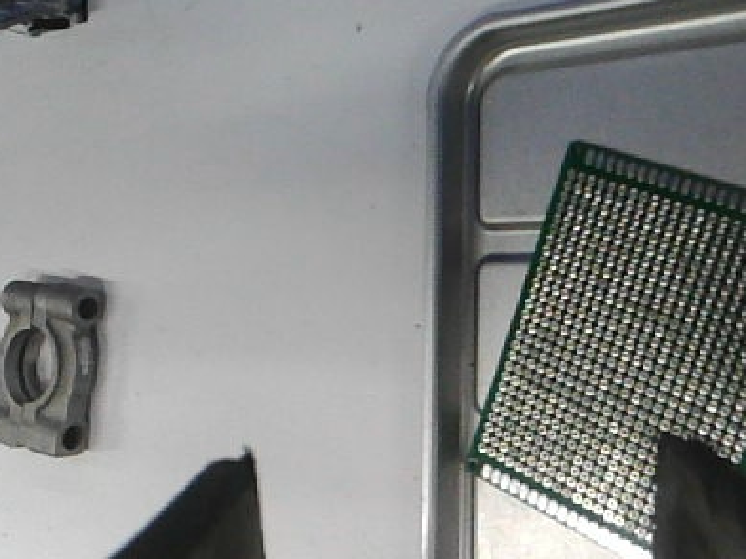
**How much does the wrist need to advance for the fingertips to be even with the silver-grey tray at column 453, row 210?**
Close to 12 cm.

